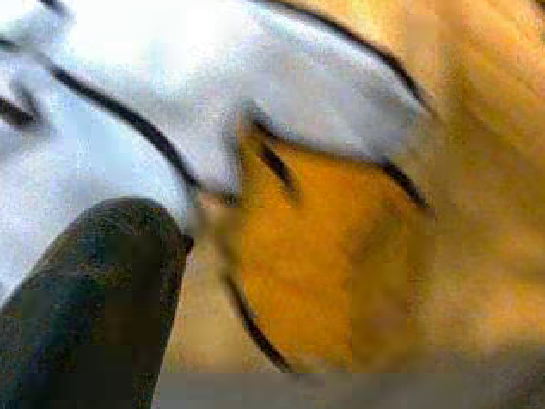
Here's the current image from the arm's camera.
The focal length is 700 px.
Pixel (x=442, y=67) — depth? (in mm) 332
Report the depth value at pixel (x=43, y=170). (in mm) 285
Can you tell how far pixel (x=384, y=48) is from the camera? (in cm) 30.9
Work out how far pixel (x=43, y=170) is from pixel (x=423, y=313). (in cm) 23.5
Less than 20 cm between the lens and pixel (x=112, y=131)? no
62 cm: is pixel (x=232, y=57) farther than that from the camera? no
